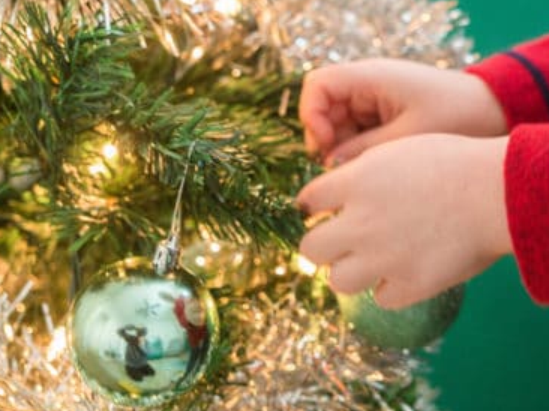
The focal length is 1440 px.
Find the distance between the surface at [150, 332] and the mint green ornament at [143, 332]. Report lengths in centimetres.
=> 0.3
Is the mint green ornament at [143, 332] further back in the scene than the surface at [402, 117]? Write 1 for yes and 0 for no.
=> 0
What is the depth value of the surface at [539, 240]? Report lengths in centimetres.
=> 54.4
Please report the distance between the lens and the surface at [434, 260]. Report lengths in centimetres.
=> 56.8
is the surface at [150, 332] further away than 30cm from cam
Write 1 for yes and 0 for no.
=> 1
